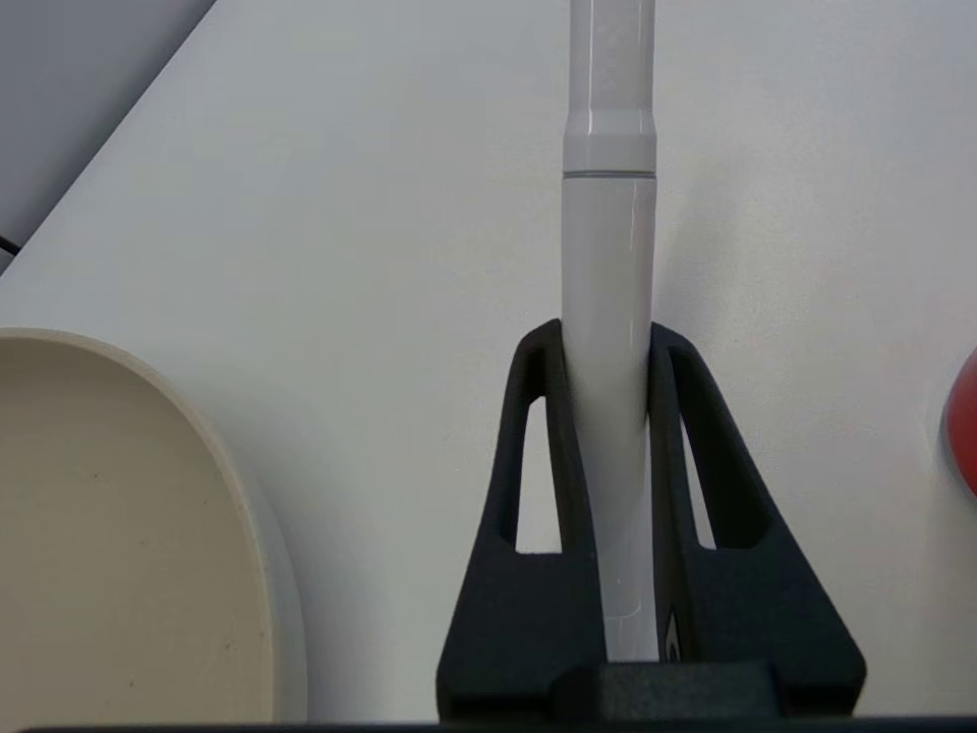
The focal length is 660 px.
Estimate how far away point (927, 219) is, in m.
0.182
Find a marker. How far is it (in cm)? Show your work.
Location: (610, 255)
Opposite edges: (563, 330), (649, 330)
Size in the image = 649 − 563 = 86 px
Physical size ≈ 1.5 cm
Distance from the camera = focal length × physical size / size in the image = 660 × 1.5 / 86 = 11.5 cm
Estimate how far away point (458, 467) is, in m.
0.182
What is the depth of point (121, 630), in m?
0.179
